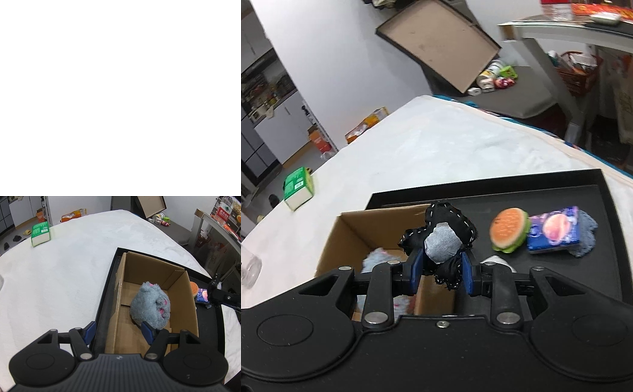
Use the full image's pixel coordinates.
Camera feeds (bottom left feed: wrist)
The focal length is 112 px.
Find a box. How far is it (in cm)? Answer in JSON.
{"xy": [177, 280], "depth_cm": 24.3}
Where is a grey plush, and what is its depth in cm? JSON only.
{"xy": [150, 304], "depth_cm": 19.4}
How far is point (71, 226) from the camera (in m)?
0.45
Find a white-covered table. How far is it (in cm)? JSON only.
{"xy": [68, 278], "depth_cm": 29.0}
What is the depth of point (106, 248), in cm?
36.9
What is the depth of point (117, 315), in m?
0.15
